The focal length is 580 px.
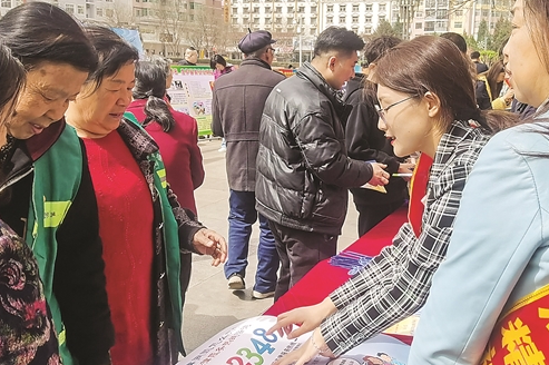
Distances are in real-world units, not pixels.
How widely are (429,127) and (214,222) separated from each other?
434 centimetres

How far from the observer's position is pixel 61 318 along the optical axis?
1477mm

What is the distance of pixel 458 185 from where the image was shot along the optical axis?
128 cm

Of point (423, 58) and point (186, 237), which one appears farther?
point (186, 237)

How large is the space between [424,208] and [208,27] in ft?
204

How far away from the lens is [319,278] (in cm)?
197

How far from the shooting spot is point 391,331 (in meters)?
1.58

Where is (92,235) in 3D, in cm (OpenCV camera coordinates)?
(-47, 14, 150)

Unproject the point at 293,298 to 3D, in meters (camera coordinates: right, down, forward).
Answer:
(0.06, 0.35, 1.77)

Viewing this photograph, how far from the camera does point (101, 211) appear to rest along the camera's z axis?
5.41ft

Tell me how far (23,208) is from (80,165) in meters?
0.19

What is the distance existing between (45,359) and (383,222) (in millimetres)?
2121

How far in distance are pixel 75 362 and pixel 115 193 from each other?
48cm

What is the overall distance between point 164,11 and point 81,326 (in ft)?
202

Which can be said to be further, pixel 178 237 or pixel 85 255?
pixel 178 237

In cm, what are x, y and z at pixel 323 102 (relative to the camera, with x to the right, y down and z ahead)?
(25, -41, 305)

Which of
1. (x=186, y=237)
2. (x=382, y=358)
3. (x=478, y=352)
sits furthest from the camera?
(x=186, y=237)

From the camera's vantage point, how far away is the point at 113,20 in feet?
186

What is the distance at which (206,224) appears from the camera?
5626mm

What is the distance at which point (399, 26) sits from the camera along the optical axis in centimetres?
6037

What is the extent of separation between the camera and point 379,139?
3589mm

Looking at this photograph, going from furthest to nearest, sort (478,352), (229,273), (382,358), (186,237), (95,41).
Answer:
(229,273), (186,237), (95,41), (382,358), (478,352)

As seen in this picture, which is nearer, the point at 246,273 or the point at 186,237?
the point at 186,237
